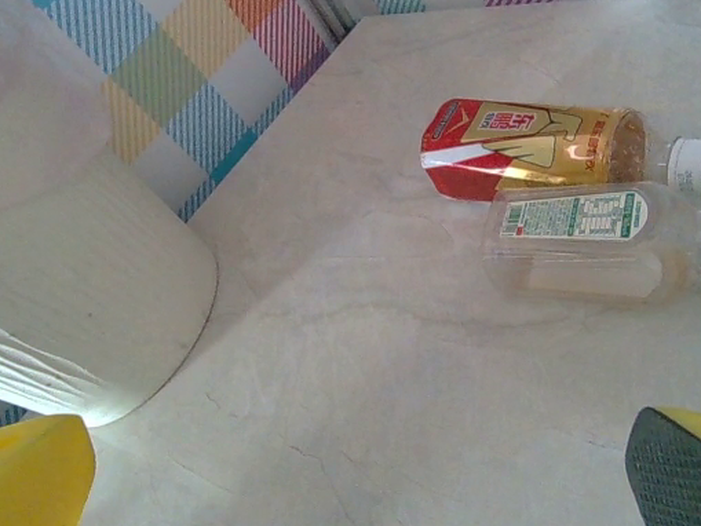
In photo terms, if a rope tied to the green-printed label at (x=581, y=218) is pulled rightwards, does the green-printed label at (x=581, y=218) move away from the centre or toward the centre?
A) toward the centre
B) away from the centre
B

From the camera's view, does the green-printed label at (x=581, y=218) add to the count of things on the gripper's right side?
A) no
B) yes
B

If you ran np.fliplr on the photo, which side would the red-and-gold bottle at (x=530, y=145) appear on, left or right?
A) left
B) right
A

